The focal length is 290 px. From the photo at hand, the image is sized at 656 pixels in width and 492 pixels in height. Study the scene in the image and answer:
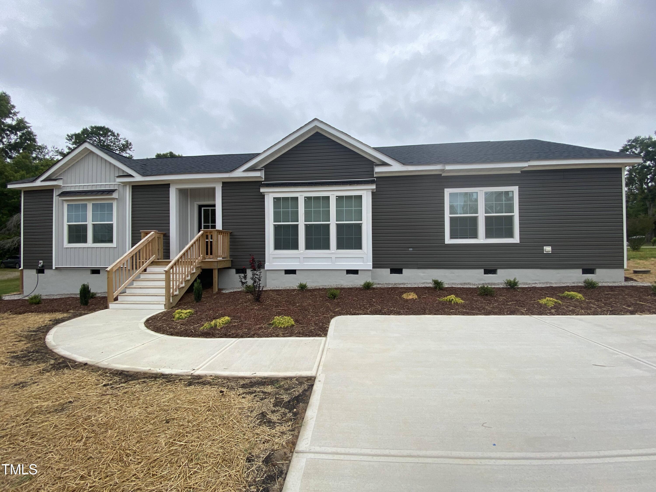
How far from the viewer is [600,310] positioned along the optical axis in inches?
246

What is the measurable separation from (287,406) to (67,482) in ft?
5.06

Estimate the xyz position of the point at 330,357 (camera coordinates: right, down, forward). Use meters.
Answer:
(0.03, 1.51, 3.92)

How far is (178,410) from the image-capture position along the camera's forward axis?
263cm

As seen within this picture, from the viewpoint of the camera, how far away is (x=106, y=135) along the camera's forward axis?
163 feet

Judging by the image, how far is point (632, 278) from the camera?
33.8 ft

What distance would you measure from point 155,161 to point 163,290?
750 cm

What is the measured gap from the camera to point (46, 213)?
11.2 metres

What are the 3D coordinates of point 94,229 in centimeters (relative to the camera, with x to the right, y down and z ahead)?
(-881, -62, 1092)

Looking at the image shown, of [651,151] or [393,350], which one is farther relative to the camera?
[651,151]

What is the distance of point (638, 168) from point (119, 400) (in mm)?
77001

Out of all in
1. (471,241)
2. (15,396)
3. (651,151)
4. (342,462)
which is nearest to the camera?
(342,462)

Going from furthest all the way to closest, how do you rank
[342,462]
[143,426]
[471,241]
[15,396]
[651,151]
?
[651,151]
[471,241]
[15,396]
[143,426]
[342,462]

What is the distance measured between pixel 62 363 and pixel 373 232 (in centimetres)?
814

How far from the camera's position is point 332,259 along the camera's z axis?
386 inches

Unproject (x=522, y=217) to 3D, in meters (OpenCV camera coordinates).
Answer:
(6.42, -0.95, 9.59)

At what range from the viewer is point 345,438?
2270 millimetres

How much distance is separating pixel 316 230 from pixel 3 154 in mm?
50886

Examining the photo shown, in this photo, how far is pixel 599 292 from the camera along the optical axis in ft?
26.0

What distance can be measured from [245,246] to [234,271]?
101cm

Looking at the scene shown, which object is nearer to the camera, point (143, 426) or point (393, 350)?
point (143, 426)

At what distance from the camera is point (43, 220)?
1121 centimetres

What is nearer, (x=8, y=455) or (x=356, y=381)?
(x=8, y=455)
